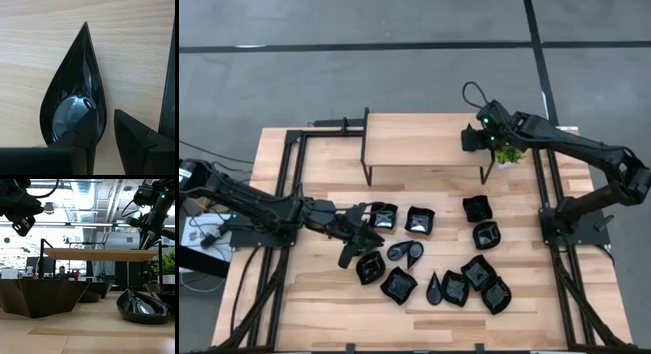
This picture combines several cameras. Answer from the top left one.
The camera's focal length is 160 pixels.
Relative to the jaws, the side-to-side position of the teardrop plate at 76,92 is 2.1 centimeters left.
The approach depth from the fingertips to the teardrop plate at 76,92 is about 0.8 centimeters.
